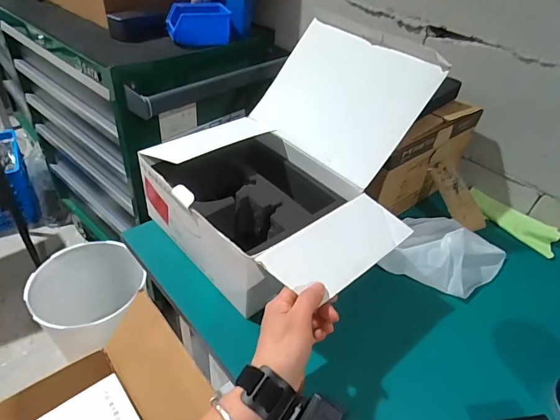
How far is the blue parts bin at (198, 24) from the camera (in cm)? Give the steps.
Edge pixels: (165, 24), (230, 24)
Actual size: about 15.3 cm
Size in the image = 230 - 165 = 65 px
Focal length: about 390 px
Distance from the camera = focal length * actual size / size in the image = 390 * 15.3 / 65 = 91.8 cm
